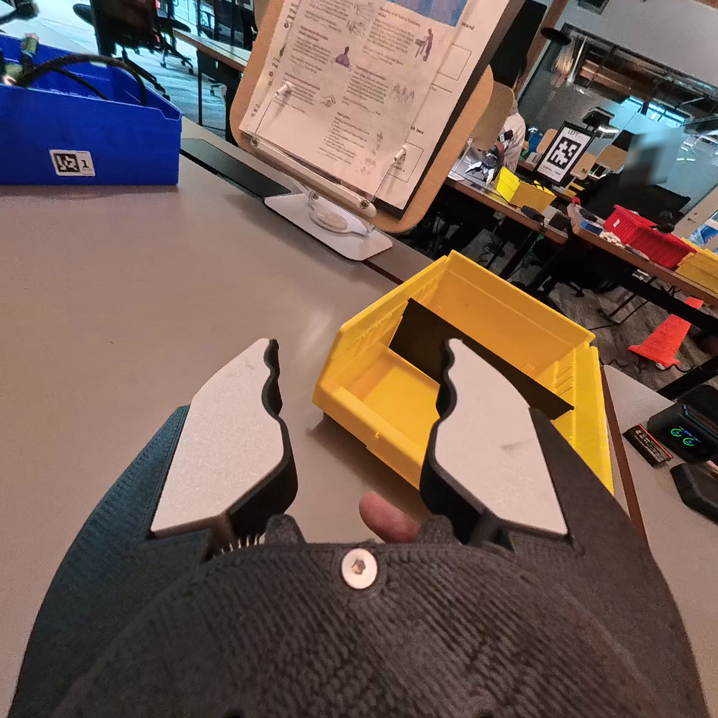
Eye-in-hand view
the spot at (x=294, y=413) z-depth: 280 millimeters
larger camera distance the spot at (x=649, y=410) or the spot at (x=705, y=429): the spot at (x=649, y=410)
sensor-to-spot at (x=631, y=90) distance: 4963 millimeters
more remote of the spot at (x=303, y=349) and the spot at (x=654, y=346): the spot at (x=654, y=346)
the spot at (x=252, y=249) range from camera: 443 millimeters
